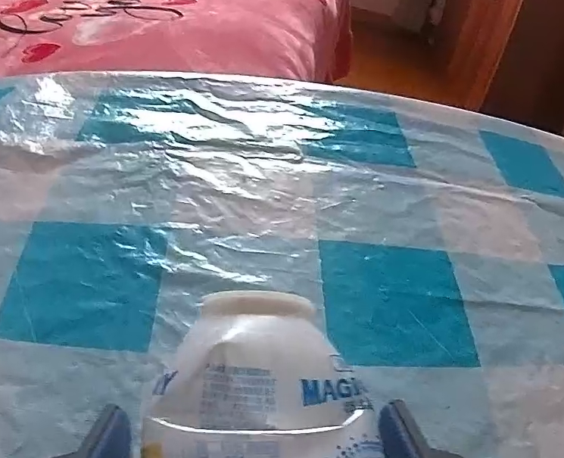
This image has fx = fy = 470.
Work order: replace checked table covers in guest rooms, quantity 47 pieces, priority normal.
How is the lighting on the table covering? Bright light reflects off the shiny, wrinkled covering and leaves some washed-out glare.
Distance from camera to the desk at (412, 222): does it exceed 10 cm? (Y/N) Y
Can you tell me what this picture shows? A gripper is around a white bottle with blue lettering at a table with a shiny blue and white checked cover, with a pink, heart-patterned blanket in the background.
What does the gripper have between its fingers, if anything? A white plastic bottle
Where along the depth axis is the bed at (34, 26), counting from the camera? 56 cm
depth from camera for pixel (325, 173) 21 cm
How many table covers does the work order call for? 47 pieces
